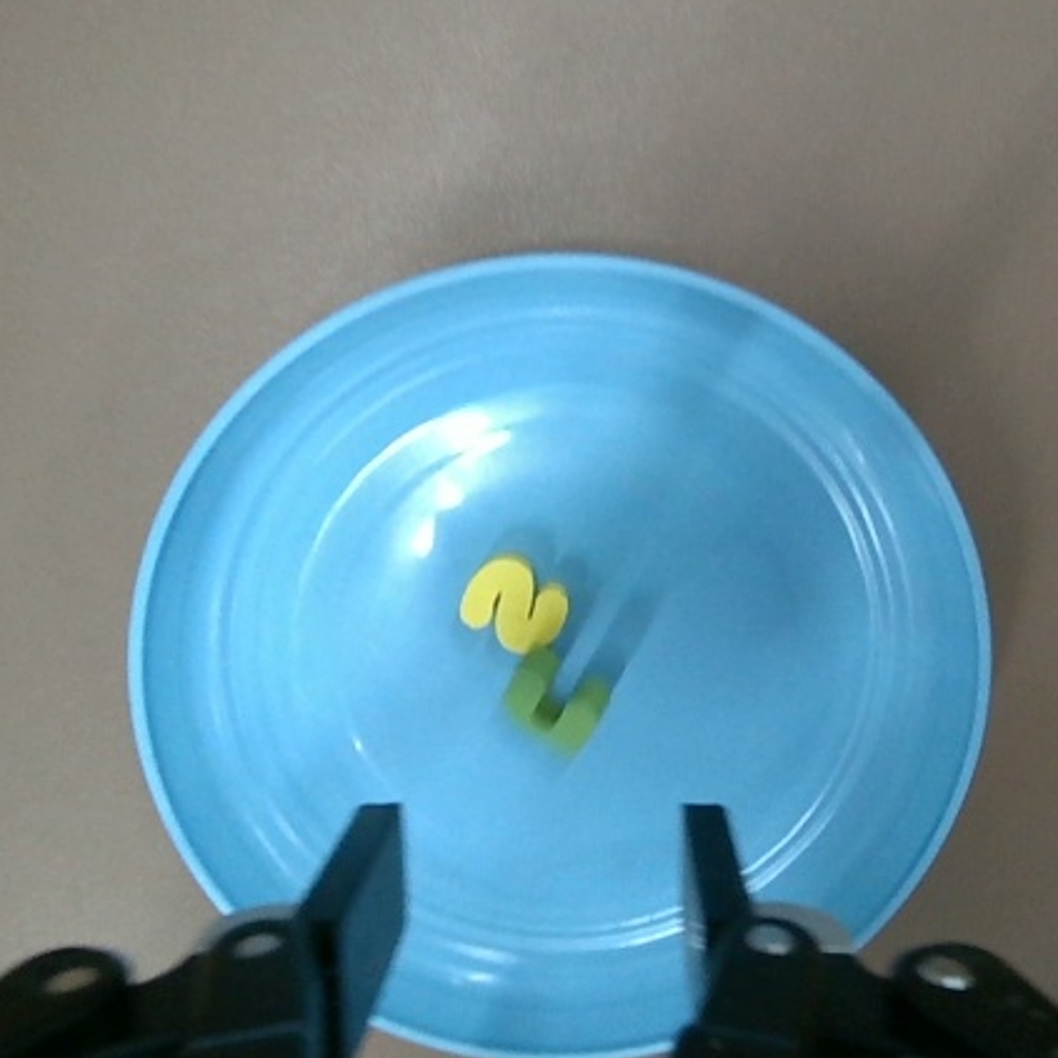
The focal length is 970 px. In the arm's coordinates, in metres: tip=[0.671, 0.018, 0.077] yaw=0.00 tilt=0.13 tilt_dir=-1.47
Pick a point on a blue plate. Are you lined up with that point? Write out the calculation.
Blue plate: at (624, 426)
Where the gripper would land: (553, 681)
Gap right in the image ≈ 0.018 m
Gap up in the image ≈ 0.061 m
Image right, in the arm's axes = (cos(yaw), sin(yaw)) = (cos(0.00), sin(0.00)) = (1.000, 0.000)
Image up, in the arm's axes = (-sin(yaw), cos(yaw)) = (0.000, 1.000)
Move = gap right × image right + gap up × image up = 0.018 × (1.000, 0.000) + 0.061 × (0.000, 1.000) = (0.018, 0.061) m
Goal = tip + move = (0.671, 0.018) + (0.018, 0.061) = (0.689, 0.079) m
Length of the move = √(0.018² + 0.061²) = 0.064 m
Lined up (within 0.02 m)? 0.064 ≥ 0.02, so no
